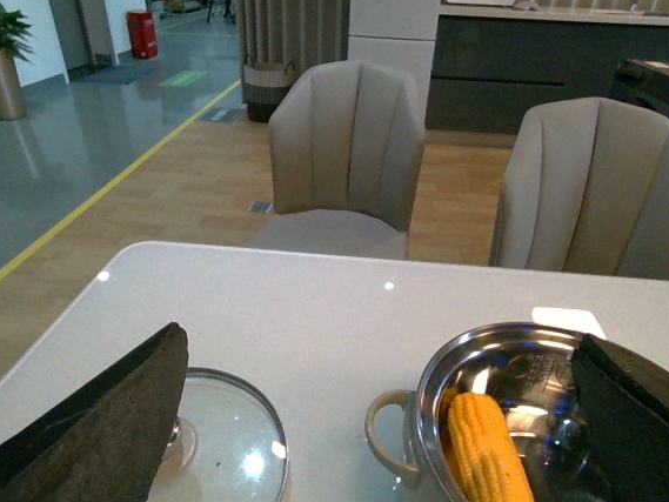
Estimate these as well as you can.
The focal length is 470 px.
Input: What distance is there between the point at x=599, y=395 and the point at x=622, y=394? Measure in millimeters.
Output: 7 mm
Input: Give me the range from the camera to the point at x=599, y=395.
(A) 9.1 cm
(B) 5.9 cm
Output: (A)
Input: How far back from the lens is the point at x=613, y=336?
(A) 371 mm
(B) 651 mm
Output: (B)
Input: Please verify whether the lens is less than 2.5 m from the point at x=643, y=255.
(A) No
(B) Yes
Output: (B)
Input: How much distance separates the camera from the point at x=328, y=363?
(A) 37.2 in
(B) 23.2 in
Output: (B)
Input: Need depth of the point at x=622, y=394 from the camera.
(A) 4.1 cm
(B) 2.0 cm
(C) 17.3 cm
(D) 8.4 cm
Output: (D)
